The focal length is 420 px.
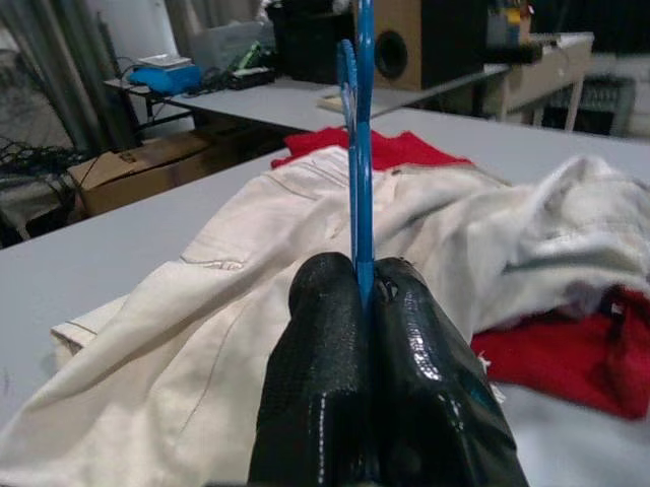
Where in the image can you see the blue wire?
(356,153)

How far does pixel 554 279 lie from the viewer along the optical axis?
25.4cm

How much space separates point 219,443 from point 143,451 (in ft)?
0.144

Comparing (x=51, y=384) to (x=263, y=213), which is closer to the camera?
(x=51, y=384)

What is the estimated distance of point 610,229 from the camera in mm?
258

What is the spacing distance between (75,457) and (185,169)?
1104 mm

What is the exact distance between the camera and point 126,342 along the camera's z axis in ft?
0.824

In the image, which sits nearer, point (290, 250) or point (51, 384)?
point (51, 384)

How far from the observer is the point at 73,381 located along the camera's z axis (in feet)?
0.773

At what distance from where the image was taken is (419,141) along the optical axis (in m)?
0.622

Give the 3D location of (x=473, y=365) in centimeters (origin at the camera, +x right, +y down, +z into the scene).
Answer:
(2.2, 1.8, 6.3)

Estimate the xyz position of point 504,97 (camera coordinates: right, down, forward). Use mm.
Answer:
(483, -407, 1133)

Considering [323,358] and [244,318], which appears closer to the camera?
[323,358]

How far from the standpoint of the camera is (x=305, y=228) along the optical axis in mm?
336

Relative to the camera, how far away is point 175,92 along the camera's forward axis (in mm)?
1260

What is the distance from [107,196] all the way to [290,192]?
2.963ft

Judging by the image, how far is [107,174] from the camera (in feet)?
3.769

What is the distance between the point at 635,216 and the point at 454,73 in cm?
82.9
